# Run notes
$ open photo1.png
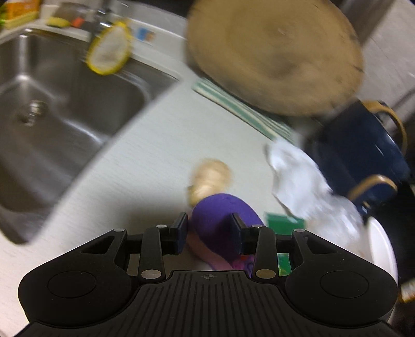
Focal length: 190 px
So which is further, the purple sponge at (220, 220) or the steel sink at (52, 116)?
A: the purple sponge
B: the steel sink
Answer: B
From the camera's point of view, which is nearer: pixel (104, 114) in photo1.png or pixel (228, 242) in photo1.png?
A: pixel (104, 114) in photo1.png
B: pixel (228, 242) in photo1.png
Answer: B
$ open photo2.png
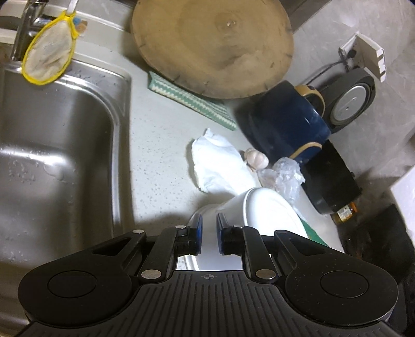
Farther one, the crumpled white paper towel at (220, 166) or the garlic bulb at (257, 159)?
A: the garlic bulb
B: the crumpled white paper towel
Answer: A
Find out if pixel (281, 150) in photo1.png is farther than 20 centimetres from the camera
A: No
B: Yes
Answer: B
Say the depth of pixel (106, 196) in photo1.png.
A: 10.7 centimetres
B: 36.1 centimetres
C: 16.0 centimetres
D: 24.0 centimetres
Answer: C
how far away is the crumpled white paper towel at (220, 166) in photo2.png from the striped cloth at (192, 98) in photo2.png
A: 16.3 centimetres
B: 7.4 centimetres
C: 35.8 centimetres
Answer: A
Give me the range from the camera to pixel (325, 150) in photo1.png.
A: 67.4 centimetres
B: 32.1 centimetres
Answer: B
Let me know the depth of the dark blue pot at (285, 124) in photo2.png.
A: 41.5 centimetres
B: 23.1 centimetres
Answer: A
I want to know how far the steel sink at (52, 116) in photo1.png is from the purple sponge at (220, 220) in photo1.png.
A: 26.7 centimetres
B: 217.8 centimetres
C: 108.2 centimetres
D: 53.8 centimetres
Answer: D
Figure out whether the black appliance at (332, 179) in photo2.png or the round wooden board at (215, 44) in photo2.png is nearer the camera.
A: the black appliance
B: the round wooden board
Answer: B
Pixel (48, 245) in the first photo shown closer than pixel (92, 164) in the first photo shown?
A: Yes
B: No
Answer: A
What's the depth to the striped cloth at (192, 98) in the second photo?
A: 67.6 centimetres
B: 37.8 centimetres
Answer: B
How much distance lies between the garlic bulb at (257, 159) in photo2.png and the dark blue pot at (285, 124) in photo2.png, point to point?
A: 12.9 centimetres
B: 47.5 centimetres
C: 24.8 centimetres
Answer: A
